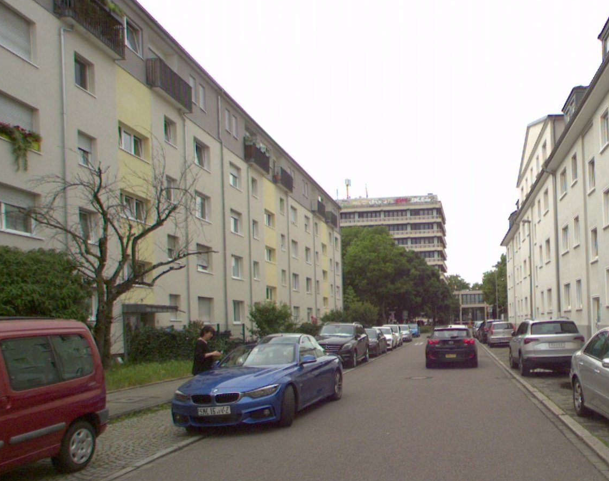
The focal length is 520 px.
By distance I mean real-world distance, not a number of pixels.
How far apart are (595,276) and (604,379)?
684 inches

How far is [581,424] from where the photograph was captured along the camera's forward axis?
254 inches

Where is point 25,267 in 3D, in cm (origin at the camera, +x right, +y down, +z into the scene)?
(-639, 78, 1489)

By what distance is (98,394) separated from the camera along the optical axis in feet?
23.3

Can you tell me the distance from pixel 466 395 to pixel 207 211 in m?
23.2

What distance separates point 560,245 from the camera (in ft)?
89.5

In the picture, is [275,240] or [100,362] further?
[275,240]

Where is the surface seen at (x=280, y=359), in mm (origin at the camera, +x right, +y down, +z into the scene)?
(-357, 2121, 9638)

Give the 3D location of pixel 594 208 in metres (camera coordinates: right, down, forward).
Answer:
(12.59, -1.59, 20.93)

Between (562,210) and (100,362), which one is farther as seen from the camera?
(562,210)

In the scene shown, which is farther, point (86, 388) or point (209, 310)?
point (209, 310)

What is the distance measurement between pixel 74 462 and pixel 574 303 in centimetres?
2349

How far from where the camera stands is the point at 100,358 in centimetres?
735

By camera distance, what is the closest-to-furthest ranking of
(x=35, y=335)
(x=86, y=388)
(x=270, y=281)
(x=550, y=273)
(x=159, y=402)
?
(x=35, y=335)
(x=86, y=388)
(x=159, y=402)
(x=550, y=273)
(x=270, y=281)

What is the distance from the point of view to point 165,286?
26.4 metres

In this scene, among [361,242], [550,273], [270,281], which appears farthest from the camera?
[361,242]

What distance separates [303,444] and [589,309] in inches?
763

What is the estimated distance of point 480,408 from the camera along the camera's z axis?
8.45 metres

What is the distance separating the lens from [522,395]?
964 cm

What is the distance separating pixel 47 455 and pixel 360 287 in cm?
6853

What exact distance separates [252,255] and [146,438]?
2842cm

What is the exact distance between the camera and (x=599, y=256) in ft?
64.3

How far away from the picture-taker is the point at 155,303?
83.5 ft
